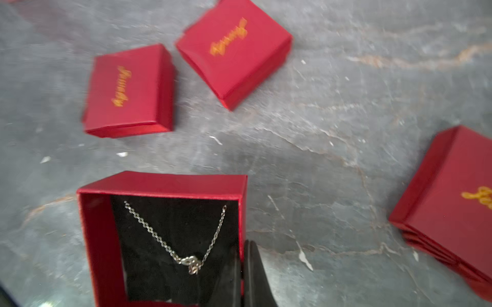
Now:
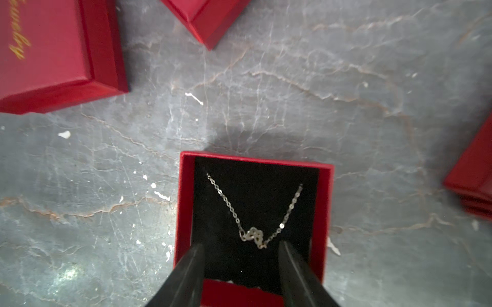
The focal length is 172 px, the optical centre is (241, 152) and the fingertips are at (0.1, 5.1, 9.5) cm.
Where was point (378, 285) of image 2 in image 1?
[343, 301]
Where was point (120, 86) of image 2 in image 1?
[168, 127]
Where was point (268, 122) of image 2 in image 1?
[264, 161]
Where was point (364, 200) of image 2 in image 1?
[331, 226]
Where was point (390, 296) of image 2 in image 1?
out of view
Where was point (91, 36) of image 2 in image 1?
[161, 98]
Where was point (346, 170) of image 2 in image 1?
[317, 201]
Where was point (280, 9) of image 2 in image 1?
[277, 92]
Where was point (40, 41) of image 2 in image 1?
[133, 98]
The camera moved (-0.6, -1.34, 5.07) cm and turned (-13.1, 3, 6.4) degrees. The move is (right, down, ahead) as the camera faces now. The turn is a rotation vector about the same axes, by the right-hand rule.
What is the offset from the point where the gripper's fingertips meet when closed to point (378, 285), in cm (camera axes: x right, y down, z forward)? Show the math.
Match in image 1: (343, 301)
Lens distortion: small
With the camera's turn undone = (343, 301) rotated by (13.1, -3, -6.4) degrees = (330, 231)
Parallax in y = 231 - 285 = -54 px
Pixels from centre = 231 - 152 = 79 px
Depth = (focal length * move down - pixels from centre * move ahead) / parallax = (172 * (-1.34) - 79 * 5.07) / (-54) = (-230.48 - 400.53) / (-54) = -631.01 / (-54) = 11.7 cm
Right of the camera: about 9.4 cm
Down from the camera: about 8.4 cm
Offset = (right, down, depth) - fingertips = (9.4, 8.4, 11.7) - (0.1, 5.1, 9.5) = (9.3, 3.3, 2.2) cm
Between the fingers? no
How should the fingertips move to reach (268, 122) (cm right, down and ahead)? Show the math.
Match in image 1: (264, 161)
Lens distortion: small
With the camera's turn undone = (264, 161) rotated by (13.1, -3, -6.4) degrees = (254, 119)
Parallax in x = 254 - 268 = -14 px
Pixels from centre = 254 - 241 = 13 px
Depth = (focal length * move right - pixels from centre * move ahead) / parallax = (172 * (-0.6) - 13 * 5.07) / (-14) = (-103.2 - 65.91) / (-14) = -169.11 / (-14) = 12.1 cm
Right of the camera = (x - centre x) * depth / focal length = (268 - 241) * 12.1 / 172 = 1.9 cm
Down from the camera = (y - centre y) * depth / focal length = (122 - 152) * 12.1 / 172 = -2.1 cm
Offset = (right, down, depth) - fingertips = (1.9, -2.1, 12.1) - (0.1, 5.1, 9.5) = (1.8, -7.2, 2.6) cm
Between the fingers? no
